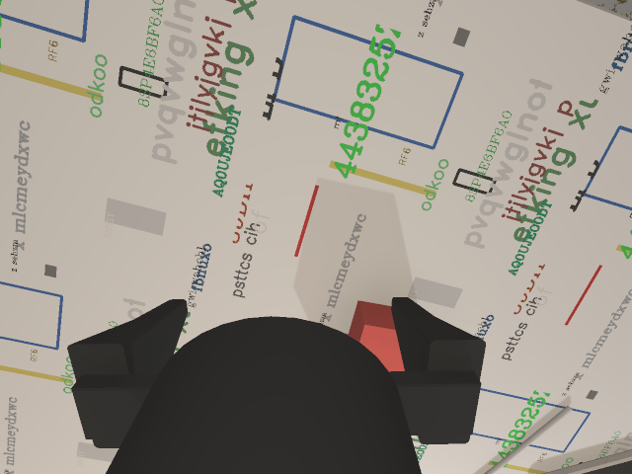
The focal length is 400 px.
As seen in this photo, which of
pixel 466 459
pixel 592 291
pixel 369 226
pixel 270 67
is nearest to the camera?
pixel 270 67

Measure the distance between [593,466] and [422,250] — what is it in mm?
254

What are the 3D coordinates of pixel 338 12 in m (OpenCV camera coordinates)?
(0.012, -0.120, 0.211)

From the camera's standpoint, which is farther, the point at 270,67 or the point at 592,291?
the point at 592,291

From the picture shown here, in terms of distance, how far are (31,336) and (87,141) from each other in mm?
146

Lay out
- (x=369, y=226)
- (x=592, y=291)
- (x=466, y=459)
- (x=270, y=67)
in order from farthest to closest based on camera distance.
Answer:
(x=466, y=459) → (x=592, y=291) → (x=369, y=226) → (x=270, y=67)

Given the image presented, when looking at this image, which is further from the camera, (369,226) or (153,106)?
(369,226)

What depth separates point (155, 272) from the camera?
10.23 inches

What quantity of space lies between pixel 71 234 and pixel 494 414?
33.4 centimetres

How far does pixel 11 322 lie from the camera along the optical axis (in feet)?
0.881

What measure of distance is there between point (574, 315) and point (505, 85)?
173 mm

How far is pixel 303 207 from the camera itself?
248 mm

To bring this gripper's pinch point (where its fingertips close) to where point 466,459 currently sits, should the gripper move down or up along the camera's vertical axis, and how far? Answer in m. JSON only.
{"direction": "down", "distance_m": 0.159}

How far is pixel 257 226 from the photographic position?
252 mm

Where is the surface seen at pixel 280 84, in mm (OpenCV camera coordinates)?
(-20, -86, 223)

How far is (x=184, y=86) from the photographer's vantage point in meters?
0.221

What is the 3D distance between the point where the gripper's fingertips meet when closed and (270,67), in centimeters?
13.7

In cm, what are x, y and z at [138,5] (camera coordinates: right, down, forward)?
(-9.2, -12.1, 20.6)

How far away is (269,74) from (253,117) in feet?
0.081

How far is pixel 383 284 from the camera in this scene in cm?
27.0

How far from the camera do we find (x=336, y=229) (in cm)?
25.4

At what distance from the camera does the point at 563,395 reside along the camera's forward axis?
311 millimetres

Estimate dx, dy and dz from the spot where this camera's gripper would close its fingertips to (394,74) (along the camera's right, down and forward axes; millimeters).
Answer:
(55, -118, 66)

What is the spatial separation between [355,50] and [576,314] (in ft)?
0.780

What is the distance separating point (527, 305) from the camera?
280 mm

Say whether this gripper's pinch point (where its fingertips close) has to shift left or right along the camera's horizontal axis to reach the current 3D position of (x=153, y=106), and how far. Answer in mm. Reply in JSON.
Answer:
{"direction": "left", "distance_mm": 81}
